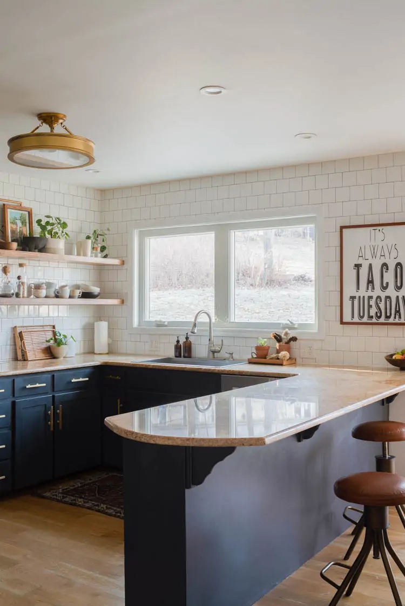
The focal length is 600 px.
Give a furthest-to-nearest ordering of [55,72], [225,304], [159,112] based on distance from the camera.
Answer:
[225,304], [159,112], [55,72]

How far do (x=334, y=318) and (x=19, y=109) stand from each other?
2779 millimetres

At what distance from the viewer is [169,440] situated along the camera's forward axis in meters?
2.05

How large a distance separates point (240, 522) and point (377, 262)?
2.58 m

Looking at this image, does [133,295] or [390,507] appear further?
[133,295]

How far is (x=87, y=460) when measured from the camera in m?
5.04

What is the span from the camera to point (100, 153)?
461cm

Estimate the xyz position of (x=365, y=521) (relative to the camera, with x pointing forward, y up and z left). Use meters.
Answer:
(2.70, -0.98, -0.73)

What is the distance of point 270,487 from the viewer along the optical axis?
117 inches

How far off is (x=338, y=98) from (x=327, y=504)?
7.73 feet

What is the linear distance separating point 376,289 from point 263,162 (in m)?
1.37

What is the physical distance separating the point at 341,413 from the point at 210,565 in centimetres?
85

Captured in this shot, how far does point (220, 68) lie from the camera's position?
2.98 metres

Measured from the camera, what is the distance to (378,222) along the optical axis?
182 inches

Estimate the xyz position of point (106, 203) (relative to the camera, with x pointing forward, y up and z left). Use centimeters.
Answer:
(611, 101, 97)

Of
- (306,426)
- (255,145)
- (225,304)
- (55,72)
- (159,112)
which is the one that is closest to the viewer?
(306,426)

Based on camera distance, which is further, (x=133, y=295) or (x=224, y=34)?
(x=133, y=295)

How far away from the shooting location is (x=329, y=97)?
340cm

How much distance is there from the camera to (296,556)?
3207mm

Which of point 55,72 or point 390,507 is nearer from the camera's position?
point 55,72

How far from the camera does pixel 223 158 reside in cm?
477

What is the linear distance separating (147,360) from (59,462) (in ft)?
3.65

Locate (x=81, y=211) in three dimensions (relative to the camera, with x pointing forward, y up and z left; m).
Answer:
(5.93, 0.91, 1.19)
